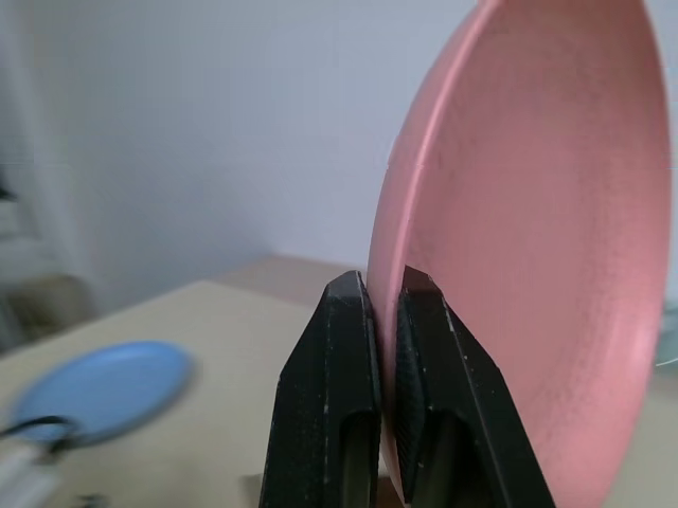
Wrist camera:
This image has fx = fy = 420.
<question>Give me the depth of the spot at (523, 283). [centimeters] Number only.</question>
<answer>16</answer>
<question>Please estimate how far the spot at (572, 147) lies from the spot at (523, 283). [centimeters] Number only.</question>
<answer>6</answer>
<question>Which is nearer to us in this shot, the spot at (497, 237) or the spot at (394, 257)?</question>
<answer>spot at (394, 257)</answer>
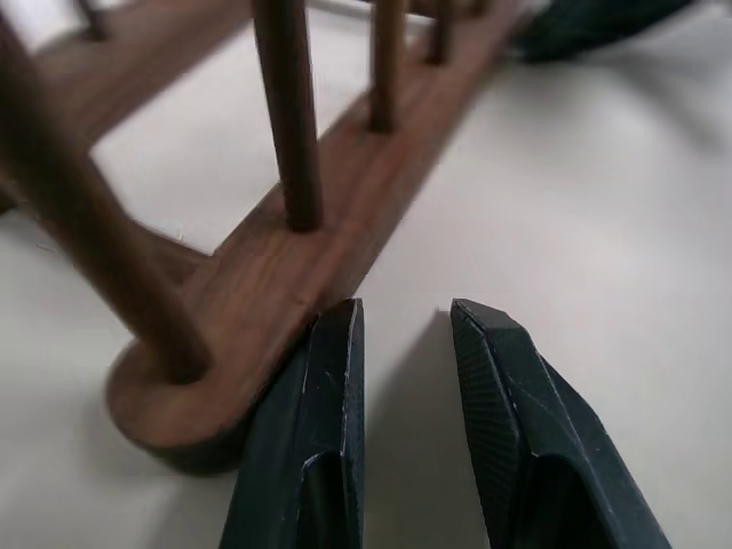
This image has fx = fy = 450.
<question>Give me the depth of the spot at (544, 69). [centimeters] Number only.</question>
<answer>17</answer>
<question>Please estimate how far the spot at (119, 302) lies from the spot at (334, 395). [centimeters] Number only.</question>
<answer>3</answer>
<question>Which is nearer to us in this shot, the spot at (334, 395) or the spot at (339, 273)?</question>
<answer>spot at (334, 395)</answer>
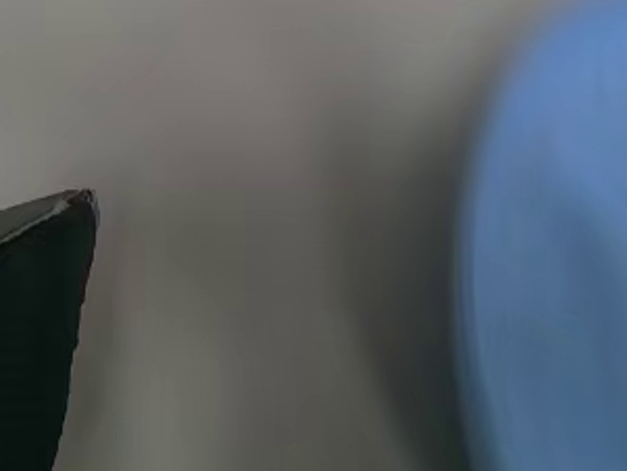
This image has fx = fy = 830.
<question>Give me the depth of the spot at (350, 290). [centimeters] Number only.</question>
<answer>13</answer>
<question>Please estimate how far the spot at (338, 284) lies from the spot at (36, 226). [centimeters] Number only.</question>
<answer>6</answer>
<question>Which is nearer to us in this shot, the spot at (48, 301) or the spot at (523, 238)?</question>
<answer>spot at (48, 301)</answer>
